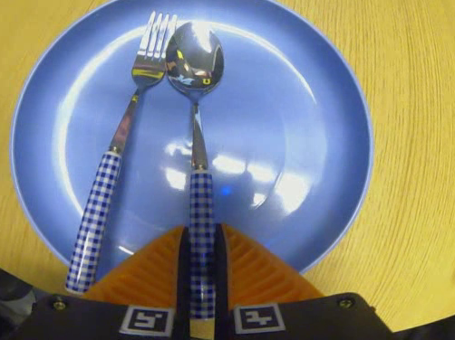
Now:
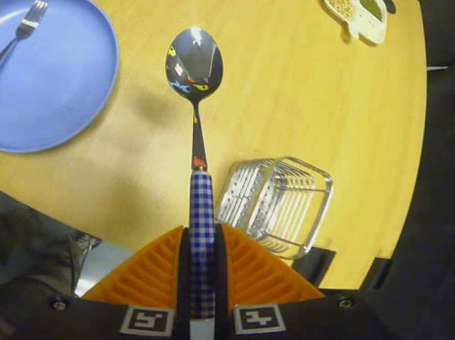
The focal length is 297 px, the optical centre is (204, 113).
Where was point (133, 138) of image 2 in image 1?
[395, 205]
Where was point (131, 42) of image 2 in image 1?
[344, 55]
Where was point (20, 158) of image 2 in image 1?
hidden
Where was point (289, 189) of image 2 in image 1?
out of view
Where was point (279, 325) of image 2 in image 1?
on the gripper
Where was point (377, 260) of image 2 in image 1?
out of view
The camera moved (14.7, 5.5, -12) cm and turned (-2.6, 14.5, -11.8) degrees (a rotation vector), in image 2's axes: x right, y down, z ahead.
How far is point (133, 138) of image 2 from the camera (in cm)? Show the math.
In image 1: (395, 205)
Lens distortion: too large to triangulate
Estimated depth ~ 31.6 cm
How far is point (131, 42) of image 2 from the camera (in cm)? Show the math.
In image 1: (344, 55)
Lens distortion: too large to triangulate
Estimated depth ~ 34.0 cm
